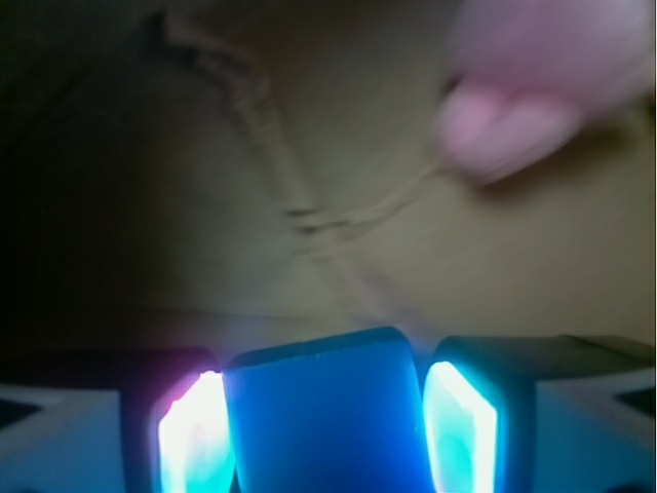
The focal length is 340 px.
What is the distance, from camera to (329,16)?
9.5 cm

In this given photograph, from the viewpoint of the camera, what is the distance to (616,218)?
0.086 metres

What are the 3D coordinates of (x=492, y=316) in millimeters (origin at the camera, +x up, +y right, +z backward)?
(-17, 45, -83)

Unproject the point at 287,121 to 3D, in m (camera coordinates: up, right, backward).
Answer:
(0.034, -0.006, -0.089)

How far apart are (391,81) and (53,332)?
0.390ft

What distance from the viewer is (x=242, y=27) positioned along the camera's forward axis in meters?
0.093

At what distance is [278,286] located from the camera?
0.284 feet

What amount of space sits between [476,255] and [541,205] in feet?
0.076

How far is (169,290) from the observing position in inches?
3.54

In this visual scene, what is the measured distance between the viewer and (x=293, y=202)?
0.087m

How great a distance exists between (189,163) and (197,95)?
0.065 feet

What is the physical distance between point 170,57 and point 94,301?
72 mm

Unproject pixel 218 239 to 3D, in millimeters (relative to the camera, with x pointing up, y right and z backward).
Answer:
(3, -25, -88)

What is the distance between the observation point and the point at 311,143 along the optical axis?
0.089 metres

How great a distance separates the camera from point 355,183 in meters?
0.088

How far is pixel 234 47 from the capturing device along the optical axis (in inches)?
3.67

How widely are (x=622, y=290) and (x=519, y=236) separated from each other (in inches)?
1.25

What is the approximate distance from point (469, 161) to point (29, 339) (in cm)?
13.4
